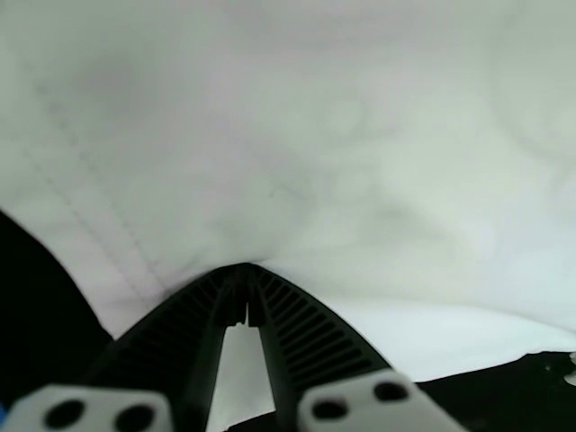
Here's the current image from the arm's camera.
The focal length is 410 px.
depth reading for the white cloth near [315, 135] = 0.110 metres
the point at [76, 79] z-depth = 0.098 metres
the point at [109, 360] z distance from camera = 0.084 metres
the point at [142, 331] depth (from camera) = 0.091 metres
the point at [15, 40] compared to the point at [434, 159], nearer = the point at [15, 40]
3D dist the point at [76, 79] to the white cloth near [315, 135] = 0.060 metres
